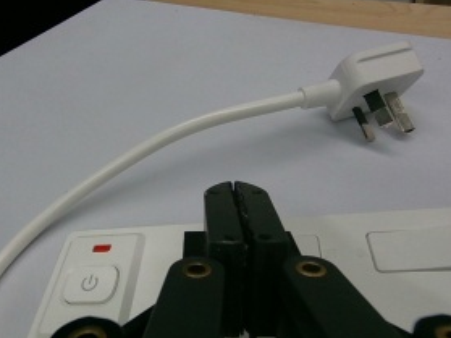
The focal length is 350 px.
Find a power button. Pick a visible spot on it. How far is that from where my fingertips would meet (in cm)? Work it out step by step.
Where the fingertips would meet: pixel (230, 217), depth ≈ 11.2 cm
Power button: pixel (92, 280), depth ≈ 11.3 cm
Forward = object depth − fingertip depth = 11.3 − 11.2 = 0.1 cm
Right of the fingertips ≈ -4.4 cm
Down from the fingertips ≈ 2.0 cm
Straight-line distance = √(forward² + right² + down²) = √(0.1² + (-4.4)² + 2.0²) = 4.8 cm
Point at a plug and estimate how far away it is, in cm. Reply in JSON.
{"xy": [380, 70], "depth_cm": 15.0}
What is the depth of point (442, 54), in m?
0.201
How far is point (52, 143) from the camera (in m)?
0.221
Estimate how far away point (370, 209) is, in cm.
14.1
